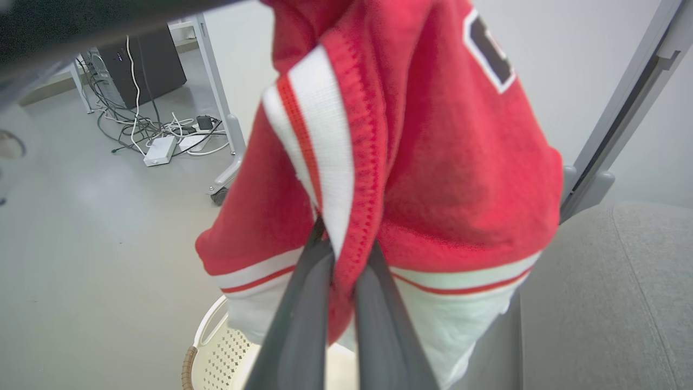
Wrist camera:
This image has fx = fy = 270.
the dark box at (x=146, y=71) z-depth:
163 centimetres
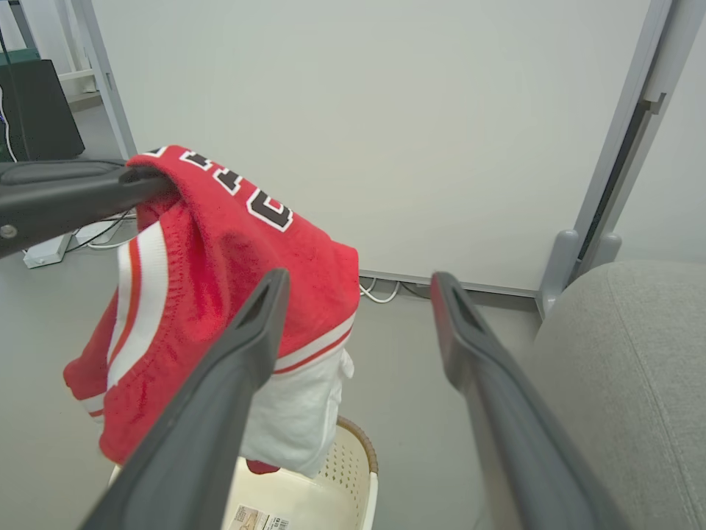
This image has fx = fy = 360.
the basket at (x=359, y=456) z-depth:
46 centimetres
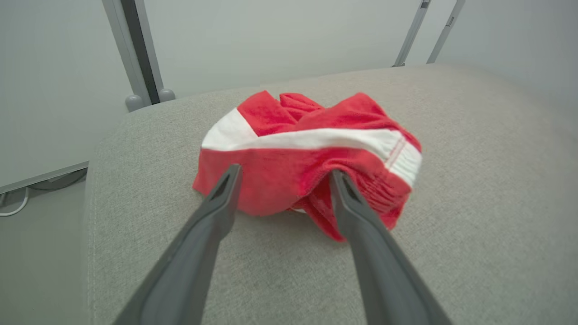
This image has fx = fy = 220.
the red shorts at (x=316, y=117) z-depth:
14 centimetres
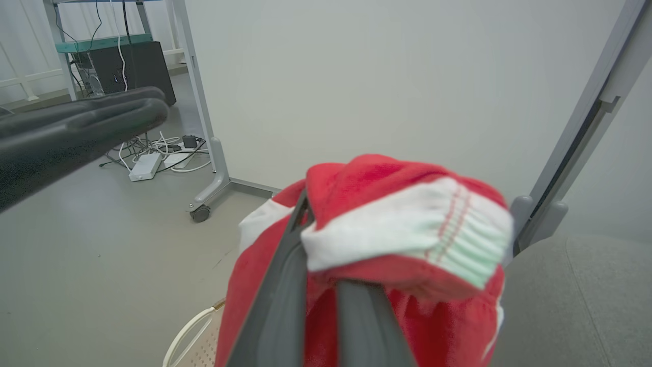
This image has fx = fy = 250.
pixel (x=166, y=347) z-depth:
54 centimetres
